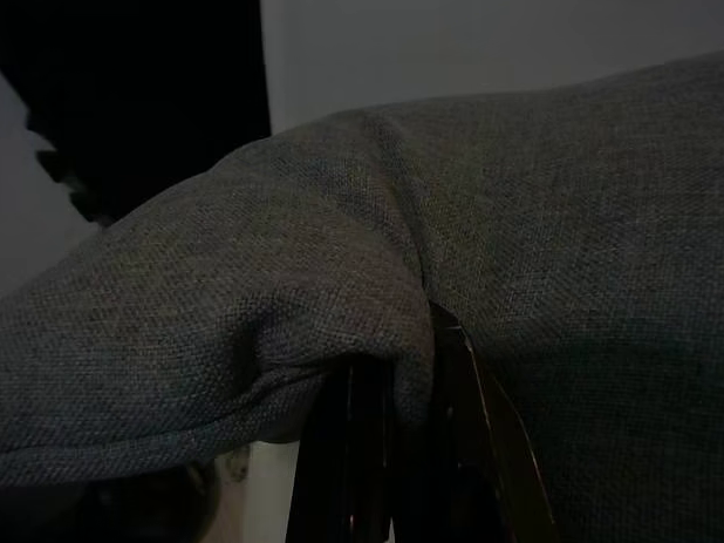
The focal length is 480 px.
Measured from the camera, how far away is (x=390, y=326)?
0.07m

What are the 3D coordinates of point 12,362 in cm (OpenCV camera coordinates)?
(-5.4, 1.4, 7.5)

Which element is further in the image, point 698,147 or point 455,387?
point 698,147

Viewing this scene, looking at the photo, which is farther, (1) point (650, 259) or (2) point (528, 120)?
(2) point (528, 120)

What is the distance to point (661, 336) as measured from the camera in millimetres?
84

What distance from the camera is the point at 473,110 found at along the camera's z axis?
0.475 ft

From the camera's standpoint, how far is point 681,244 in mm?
89

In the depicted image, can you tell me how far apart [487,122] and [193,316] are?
0.342ft

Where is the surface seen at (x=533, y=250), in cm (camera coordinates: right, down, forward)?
(3.6, -0.4, 10.1)

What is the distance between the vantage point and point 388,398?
7.6 centimetres

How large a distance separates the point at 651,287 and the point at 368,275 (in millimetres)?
52

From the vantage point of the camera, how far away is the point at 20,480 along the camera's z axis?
72 mm

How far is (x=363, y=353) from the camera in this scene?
0.07m

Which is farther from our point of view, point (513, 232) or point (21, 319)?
point (513, 232)

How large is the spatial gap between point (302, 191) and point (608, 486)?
0.276 ft

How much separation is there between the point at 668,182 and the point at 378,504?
0.09 m

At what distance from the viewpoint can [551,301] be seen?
93 millimetres

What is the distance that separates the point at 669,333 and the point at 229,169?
0.327 ft

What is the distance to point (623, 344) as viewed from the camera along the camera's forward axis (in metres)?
0.09

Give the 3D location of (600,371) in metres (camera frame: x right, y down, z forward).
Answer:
(0.043, 0.018, 0.086)

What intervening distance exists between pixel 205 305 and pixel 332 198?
4.9cm
